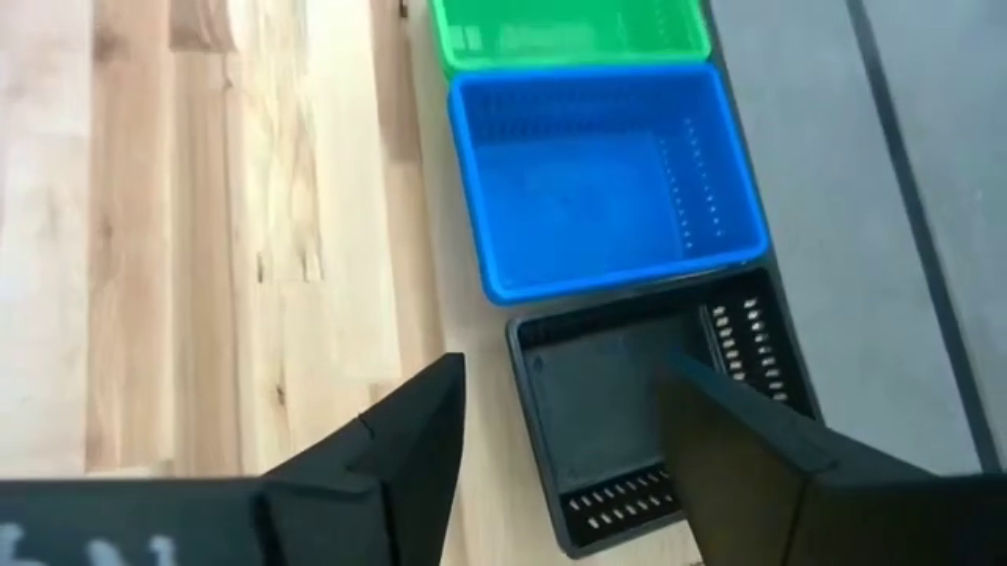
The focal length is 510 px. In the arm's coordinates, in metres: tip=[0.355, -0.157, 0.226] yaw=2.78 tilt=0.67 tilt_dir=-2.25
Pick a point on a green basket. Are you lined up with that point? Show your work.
Green basket: at (497, 33)
Spot straight below the gripper: (437, 408)
Gap right in the picture ≈ 0.023 m
Gap up in the picture ≈ 0.234 m
Picture right, in the arm's axes = (cos(yaw), sin(yaw)) = (cos(2.78), sin(2.78)) = (-0.935, 0.354)
Picture up, in the arm's axes = (-sin(yaw), cos(yaw)) = (-0.354, -0.935)
Move = gap right * picture right + gap up * picture up = 0.023 * (-0.935, 0.354) + 0.234 * (-0.354, -0.935) = (-0.104, -0.211) m
Goal = tip + move = (0.355, -0.157) + (-0.104, -0.211) = (0.251, -0.368) m
Distance to move = sqrt((-0.104)^2 + (-0.211)^2) = 0.235 m
Lined up (within 0.02 m)? 0.235 >= 0.02, so no
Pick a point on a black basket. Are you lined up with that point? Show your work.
Black basket: at (589, 352)
Spot straight below the gripper: (437, 408)
Gap right in the picture ≈ 0.088 m
Gap up in the picture ≈ 0.033 m
Picture right, in the arm's axes = (cos(yaw), sin(yaw)) = (cos(2.78), sin(2.78)) = (-0.935, 0.354)
Picture up, in the arm's axes = (-sin(yaw), cos(yaw)) = (-0.354, -0.935)
Move = gap right * picture right + gap up * picture up = 0.088 * (-0.935, 0.354) + 0.033 * (-0.354, -0.935) = (-0.094, 0.000) m
Goal = tip + move = (0.355, -0.157) + (-0.094, 0.000) = (0.261, -0.157) m
Distance to move = sqrt((-0.094)^2 + 0.000^2) = 0.094 m
Lined up (within 0.02 m)? 0.094 >= 0.02, so no
